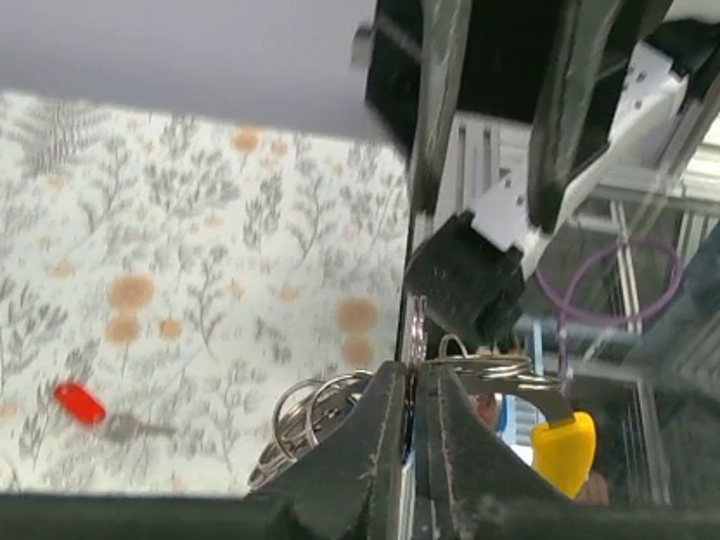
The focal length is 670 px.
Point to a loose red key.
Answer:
(80, 402)

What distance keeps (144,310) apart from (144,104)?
0.330 m

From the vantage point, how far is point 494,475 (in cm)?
8.2

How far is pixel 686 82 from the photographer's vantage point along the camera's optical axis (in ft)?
1.583

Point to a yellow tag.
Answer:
(565, 449)

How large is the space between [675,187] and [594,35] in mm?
716

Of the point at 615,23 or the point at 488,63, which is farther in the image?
the point at 488,63

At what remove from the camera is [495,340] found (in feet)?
1.620

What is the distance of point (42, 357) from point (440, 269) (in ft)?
1.114

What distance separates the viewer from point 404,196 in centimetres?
72.4

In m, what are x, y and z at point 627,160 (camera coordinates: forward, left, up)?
(0.795, -0.325, 0.134)

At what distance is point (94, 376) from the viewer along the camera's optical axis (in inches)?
22.38

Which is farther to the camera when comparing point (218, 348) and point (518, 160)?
point (518, 160)

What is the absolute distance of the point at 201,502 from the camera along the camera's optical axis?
0.034 metres

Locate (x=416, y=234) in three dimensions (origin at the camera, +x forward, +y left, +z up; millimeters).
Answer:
(688, -58, 36)

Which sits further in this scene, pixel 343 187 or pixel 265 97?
pixel 265 97

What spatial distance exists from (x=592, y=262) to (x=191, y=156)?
1.445 ft

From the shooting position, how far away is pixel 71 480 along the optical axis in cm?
51.3

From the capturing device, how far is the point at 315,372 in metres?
0.583

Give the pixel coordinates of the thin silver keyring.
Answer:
(476, 366)
